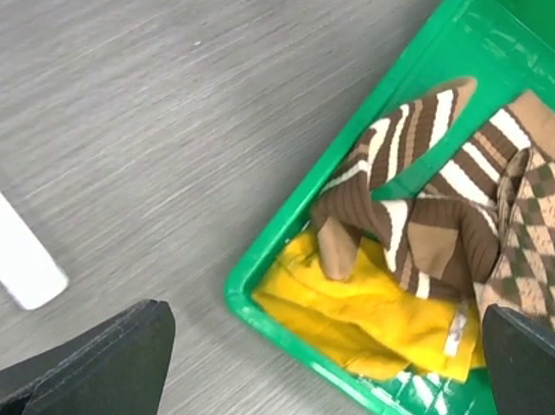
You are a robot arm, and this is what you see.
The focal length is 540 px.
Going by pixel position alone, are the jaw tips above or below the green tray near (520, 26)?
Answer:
below
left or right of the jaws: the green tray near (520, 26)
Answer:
right
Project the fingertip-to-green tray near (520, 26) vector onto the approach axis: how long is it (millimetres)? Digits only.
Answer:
372
